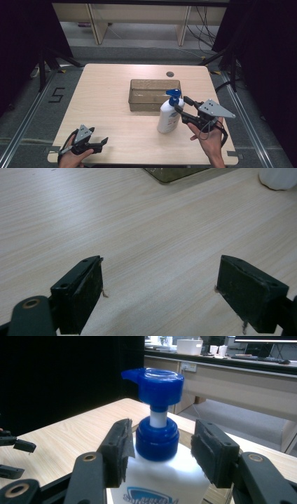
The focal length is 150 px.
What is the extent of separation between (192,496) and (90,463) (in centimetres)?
7.9

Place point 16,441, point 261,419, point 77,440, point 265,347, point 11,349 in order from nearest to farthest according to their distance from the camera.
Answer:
point 16,441, point 77,440, point 11,349, point 265,347, point 261,419

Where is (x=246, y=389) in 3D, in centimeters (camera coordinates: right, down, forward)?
(90.8, -28.0, 139.2)

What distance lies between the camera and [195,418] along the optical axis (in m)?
1.95

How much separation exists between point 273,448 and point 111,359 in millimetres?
1817

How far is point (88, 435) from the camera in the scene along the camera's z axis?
496mm

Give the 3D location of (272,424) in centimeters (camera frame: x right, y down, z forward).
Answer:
(155.3, 4.9, 188.3)

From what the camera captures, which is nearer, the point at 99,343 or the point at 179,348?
the point at 99,343

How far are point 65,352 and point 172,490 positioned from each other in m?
1.38

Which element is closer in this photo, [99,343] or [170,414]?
[170,414]

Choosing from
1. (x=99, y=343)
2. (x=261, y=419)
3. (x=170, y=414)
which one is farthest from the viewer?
(x=261, y=419)

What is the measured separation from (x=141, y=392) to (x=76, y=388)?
4.633ft

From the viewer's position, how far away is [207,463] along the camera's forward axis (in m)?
0.09

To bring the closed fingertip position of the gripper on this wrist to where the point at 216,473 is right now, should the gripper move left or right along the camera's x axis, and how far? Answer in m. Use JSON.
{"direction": "right", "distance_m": 0.026}

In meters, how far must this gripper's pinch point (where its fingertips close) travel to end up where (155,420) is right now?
0.007

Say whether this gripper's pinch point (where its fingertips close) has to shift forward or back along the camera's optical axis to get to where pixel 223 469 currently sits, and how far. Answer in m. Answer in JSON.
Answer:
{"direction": "back", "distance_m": 0.038}

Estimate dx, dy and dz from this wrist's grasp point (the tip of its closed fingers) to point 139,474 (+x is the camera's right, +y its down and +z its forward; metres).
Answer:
(-0.016, 0.038, 0.011)

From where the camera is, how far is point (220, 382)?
1.50m

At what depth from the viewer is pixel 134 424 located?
56.5 cm

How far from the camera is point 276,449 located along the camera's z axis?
57.23 inches

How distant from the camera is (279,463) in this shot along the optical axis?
0.41 meters

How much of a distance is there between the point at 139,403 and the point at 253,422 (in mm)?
1811

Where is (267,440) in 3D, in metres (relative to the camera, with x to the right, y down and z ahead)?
(1.241, 0.217, 1.576)

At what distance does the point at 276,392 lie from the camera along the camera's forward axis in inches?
50.33

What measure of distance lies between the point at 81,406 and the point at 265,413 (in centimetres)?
170.8

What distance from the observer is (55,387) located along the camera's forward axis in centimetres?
120.1

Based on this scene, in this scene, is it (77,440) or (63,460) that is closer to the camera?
(63,460)
